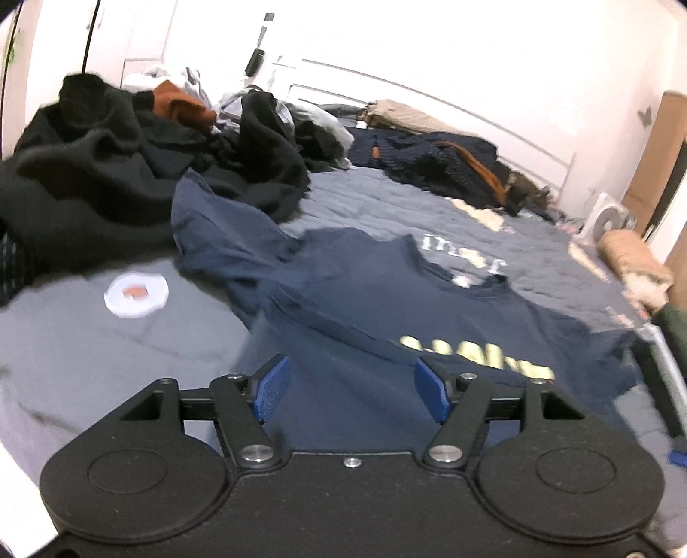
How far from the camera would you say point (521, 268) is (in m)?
0.646

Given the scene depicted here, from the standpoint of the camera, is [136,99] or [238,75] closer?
[136,99]

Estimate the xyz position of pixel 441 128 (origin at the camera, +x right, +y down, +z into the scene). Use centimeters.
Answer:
(42.9, -73.9, 136.8)

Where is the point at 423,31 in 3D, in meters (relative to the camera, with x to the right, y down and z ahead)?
(0.404, -1.417, 1.365)

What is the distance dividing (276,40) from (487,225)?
1.723 metres

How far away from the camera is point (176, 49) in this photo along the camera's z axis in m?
1.581

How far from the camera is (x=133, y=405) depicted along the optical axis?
0.072 meters

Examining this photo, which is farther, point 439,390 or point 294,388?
point 294,388

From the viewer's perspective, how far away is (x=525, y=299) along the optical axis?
0.521 m

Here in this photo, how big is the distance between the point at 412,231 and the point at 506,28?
1714 millimetres

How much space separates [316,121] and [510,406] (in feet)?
2.577

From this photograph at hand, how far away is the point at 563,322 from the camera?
47.1cm

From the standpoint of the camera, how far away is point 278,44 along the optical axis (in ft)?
5.065

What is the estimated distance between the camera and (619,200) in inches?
63.17

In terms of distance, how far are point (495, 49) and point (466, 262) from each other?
1633mm

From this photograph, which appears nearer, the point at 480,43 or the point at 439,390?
the point at 439,390

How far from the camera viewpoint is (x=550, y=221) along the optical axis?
127.7 cm
